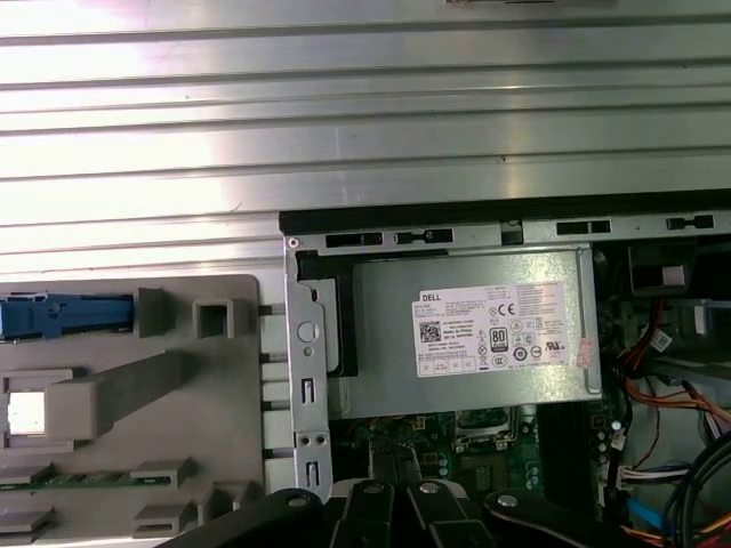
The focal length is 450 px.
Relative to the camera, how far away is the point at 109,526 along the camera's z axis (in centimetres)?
35.8

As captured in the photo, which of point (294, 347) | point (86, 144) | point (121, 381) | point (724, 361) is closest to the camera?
point (294, 347)

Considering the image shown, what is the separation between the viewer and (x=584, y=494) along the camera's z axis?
14.14 inches

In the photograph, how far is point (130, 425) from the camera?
363mm

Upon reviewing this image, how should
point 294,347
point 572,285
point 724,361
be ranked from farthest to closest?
1. point 724,361
2. point 572,285
3. point 294,347

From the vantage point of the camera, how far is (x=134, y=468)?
0.361 meters

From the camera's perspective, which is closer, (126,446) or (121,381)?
(121,381)

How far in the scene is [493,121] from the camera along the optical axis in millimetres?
389

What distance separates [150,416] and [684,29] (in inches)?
22.34

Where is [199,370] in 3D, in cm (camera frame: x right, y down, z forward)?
(-13.6, 7.5, 36.7)

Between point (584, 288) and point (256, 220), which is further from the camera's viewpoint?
point (256, 220)

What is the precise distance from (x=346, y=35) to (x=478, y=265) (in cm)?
26.8

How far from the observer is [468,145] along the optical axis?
1.271 ft

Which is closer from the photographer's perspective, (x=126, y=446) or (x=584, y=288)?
(x=584, y=288)

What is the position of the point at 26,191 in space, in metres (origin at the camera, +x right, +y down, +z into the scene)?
(-0.283, -0.073, 0.373)

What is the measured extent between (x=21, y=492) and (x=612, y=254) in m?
0.438

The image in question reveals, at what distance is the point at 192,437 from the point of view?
36.5 centimetres

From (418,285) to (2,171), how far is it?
373 millimetres

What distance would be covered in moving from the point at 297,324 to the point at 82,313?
15.5cm

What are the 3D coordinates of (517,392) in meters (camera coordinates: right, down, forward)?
(0.076, 0.056, 0.224)

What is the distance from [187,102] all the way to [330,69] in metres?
0.124

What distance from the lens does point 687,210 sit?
0.219m

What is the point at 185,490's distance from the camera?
361 millimetres
